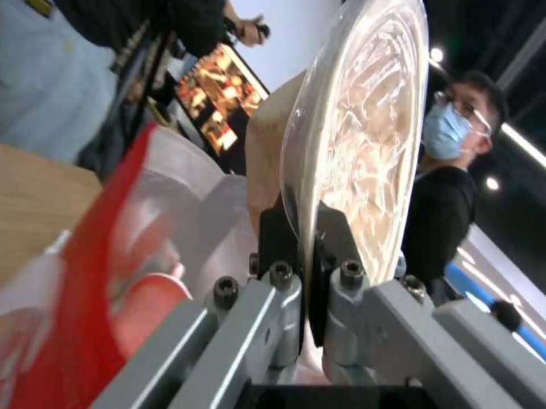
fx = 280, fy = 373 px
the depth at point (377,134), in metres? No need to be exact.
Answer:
0.17 m.
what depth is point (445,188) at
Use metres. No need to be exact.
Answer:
0.88 m.
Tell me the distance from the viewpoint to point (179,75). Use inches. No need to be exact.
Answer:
62 in.
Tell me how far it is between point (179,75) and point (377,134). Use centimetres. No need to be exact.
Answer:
161 cm.
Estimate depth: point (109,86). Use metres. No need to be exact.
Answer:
0.79 m.
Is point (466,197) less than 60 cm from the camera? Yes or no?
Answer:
No.
